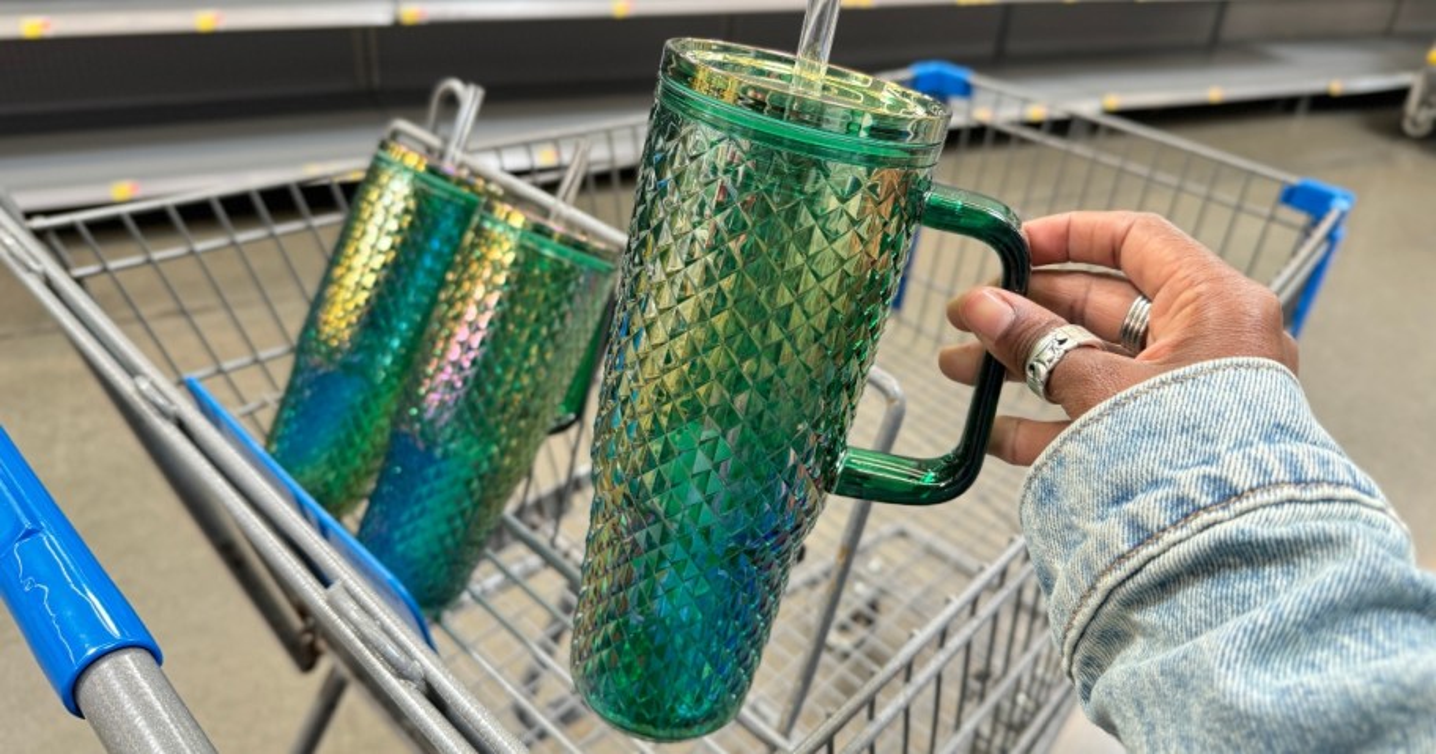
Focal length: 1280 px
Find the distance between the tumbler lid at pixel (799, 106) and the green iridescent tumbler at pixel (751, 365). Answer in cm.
9 centimetres

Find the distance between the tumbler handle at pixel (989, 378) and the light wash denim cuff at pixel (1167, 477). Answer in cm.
10 centimetres

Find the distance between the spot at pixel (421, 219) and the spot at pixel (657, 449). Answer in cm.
31 centimetres

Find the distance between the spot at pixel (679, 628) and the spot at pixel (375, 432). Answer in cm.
30 centimetres

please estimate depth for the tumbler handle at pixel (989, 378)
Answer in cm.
50 centimetres

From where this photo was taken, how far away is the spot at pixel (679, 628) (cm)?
50 centimetres

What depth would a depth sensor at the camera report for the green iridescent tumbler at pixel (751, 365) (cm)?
44 centimetres

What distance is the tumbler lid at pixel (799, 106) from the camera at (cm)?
39 centimetres

